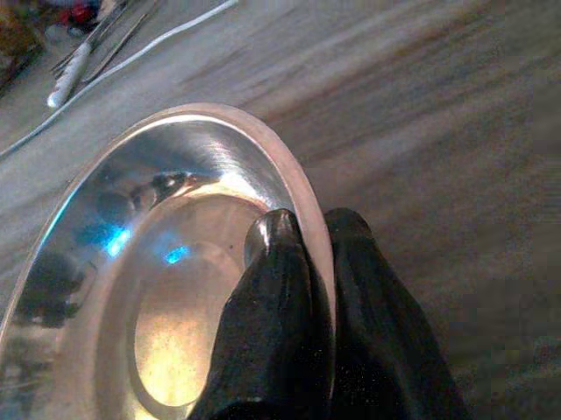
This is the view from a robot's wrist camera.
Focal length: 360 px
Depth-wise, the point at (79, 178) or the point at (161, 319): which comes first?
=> the point at (161, 319)
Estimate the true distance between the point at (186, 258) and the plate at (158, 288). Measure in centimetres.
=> approx. 2.0 cm
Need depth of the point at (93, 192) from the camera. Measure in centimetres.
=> approx. 16.6 cm
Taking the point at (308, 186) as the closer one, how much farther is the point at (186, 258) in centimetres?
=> approx. 6.4 cm
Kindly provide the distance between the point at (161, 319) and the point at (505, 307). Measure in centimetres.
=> approx. 12.2 cm
